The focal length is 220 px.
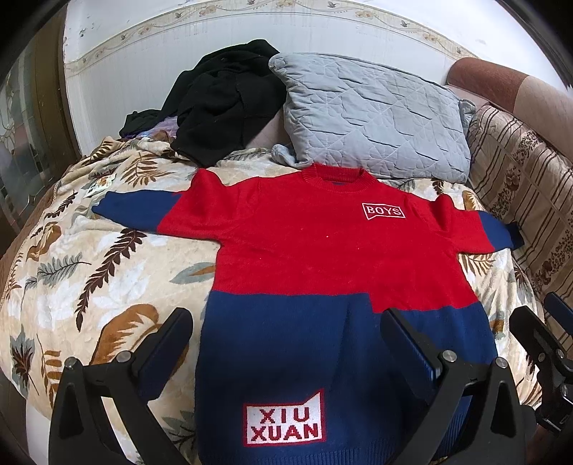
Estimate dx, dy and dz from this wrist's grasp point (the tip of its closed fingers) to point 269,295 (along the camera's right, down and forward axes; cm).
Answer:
(-1.9, 2.6, 12.9)

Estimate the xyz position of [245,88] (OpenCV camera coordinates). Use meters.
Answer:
(-0.109, -0.425, 0.478)

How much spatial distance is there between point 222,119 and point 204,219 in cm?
31.6

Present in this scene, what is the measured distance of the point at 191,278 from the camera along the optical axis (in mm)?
269

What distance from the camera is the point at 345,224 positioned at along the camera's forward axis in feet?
1.18

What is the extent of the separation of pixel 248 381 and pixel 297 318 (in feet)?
0.29

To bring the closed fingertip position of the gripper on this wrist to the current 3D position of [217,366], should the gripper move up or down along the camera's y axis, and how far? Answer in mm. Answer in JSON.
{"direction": "down", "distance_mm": 89}

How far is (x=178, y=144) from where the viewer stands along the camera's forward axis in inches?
19.69

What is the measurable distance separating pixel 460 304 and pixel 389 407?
0.20 m

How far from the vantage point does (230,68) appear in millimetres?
528

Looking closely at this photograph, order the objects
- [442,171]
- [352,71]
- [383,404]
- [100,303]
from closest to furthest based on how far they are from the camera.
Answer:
1. [383,404]
2. [100,303]
3. [352,71]
4. [442,171]

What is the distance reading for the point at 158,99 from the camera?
0.69 m

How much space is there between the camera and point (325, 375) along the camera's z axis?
7.57 inches

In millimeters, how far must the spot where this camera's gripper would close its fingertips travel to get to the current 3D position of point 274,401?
121

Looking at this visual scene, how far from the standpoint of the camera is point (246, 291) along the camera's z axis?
261mm

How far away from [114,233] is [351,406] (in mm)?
438

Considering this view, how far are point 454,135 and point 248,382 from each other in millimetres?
756

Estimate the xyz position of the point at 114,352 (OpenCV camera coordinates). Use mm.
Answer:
(-200, 127, 176)

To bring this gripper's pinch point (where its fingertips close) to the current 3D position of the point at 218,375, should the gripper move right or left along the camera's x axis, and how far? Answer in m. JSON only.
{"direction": "left", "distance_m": 0.067}

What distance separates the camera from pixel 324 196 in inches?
16.17

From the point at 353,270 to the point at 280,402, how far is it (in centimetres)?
19.4

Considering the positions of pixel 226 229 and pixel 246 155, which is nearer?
pixel 226 229

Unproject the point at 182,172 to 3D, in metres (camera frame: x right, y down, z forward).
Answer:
(-0.251, -0.176, 0.472)

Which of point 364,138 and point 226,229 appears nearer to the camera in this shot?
point 226,229

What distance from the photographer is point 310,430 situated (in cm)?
14.9

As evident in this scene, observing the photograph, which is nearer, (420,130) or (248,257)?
(248,257)

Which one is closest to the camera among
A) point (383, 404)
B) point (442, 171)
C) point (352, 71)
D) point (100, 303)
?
point (383, 404)
